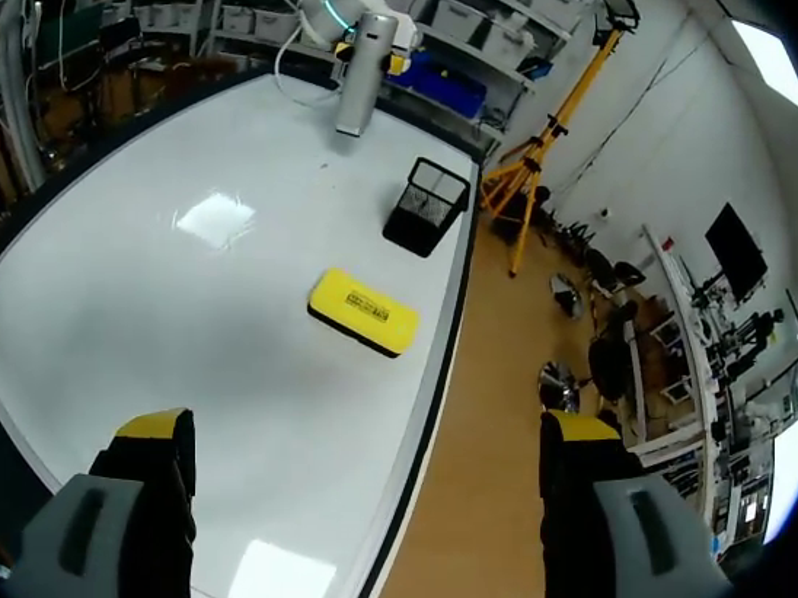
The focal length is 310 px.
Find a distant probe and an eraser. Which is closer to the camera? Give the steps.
Distant probe: pixel (357, 73), depth ≈ 33.8 cm
Eraser: pixel (363, 312), depth ≈ 30.7 cm
Compare the depths: 30.7 < 33.8
Answer: eraser
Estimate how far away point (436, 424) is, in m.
0.298
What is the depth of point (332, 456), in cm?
24.0
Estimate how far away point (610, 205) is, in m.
2.032
